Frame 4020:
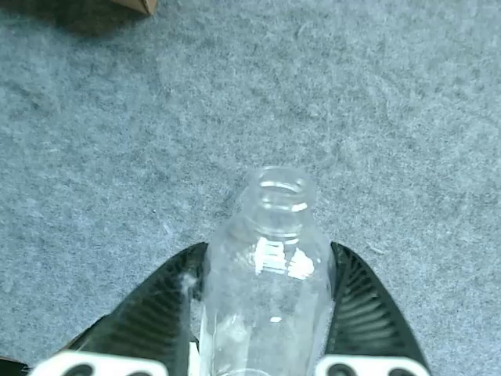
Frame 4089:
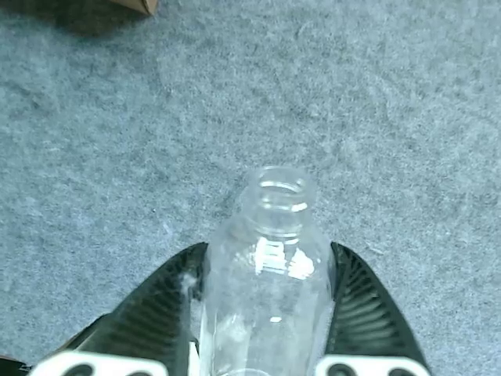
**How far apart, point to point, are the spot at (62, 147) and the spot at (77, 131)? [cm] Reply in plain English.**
I'd say 1.4 cm.

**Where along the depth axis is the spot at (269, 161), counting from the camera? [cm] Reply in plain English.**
Roughly 23.5 cm from the viewpoint.

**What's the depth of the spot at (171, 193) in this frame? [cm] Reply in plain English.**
I'd estimate 23.1 cm.

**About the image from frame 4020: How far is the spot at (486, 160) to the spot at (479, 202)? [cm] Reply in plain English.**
~3.0 cm

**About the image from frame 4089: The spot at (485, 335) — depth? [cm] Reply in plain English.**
About 28.1 cm from the camera.

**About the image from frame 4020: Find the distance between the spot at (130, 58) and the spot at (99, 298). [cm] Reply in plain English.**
Somewhere around 15.7 cm.

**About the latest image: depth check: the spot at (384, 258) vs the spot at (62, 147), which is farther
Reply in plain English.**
The spot at (384, 258), by depth.

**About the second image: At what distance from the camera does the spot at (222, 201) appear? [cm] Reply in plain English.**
About 23.6 cm from the camera.

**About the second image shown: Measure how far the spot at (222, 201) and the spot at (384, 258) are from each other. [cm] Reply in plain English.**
The distance is about 12.5 cm.

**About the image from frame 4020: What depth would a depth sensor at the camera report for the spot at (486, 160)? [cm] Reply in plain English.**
The spot at (486, 160) sits about 25.2 cm away.

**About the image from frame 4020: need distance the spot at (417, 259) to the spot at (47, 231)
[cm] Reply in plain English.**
Around 25.5 cm, point to point.

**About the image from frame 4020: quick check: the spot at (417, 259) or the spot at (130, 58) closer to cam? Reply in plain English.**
The spot at (130, 58) is nearer the lens.

